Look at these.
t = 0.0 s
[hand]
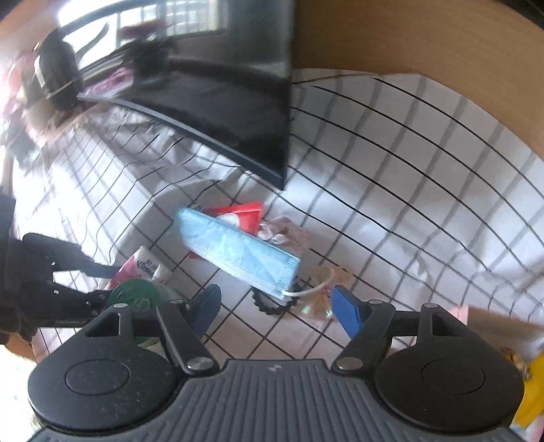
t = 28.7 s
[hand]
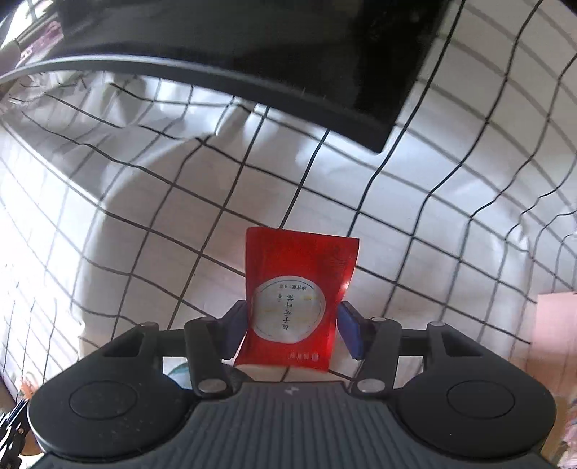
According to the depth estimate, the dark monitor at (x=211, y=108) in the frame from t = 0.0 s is 233 mm from the camera.
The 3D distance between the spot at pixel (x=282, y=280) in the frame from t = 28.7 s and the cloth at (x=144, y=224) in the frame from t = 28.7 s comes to 133 mm.
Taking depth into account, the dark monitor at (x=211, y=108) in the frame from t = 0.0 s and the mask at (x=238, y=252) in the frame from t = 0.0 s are 155 mm apart.
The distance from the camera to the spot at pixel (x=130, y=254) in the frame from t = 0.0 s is 285 mm.
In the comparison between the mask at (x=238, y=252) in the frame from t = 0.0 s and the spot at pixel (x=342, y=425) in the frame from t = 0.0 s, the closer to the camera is the spot at pixel (x=342, y=425) in the frame from t = 0.0 s.
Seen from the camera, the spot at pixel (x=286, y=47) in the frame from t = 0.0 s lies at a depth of 136 mm.
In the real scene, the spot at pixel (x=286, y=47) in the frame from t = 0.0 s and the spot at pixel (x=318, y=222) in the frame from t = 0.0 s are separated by 207 mm, point to point.
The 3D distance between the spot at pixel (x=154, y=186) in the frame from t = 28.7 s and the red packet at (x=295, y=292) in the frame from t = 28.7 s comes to 144 mm.
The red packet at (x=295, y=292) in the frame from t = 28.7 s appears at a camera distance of 121 mm.
